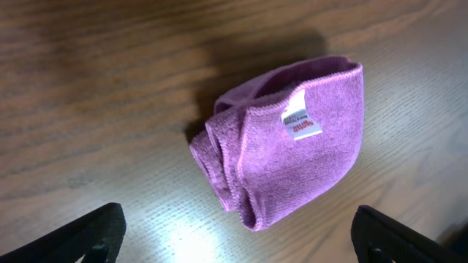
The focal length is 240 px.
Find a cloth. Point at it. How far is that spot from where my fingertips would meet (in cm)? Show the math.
Where the fingertips would meet: pixel (233, 215), depth ≈ 9.5 cm
Cloth: pixel (285, 164), depth ≈ 19.3 cm
Ahead = object depth - fingertip depth = 19.3 - 9.5 = 9.8 cm
Right of the fingertips ≈ 4.1 cm
Down from the fingertips ≈ -0.7 cm
Distance = sqrt(ahead^2 + right^2 + down^2) = sqrt(9.8^2 + 4.1^2 + (-0.7)^2) = 10.6 cm
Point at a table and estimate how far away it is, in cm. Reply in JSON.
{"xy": [73, 72], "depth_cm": 15.5}
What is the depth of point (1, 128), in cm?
14.5
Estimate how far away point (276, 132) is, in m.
0.163
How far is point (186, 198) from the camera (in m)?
0.201
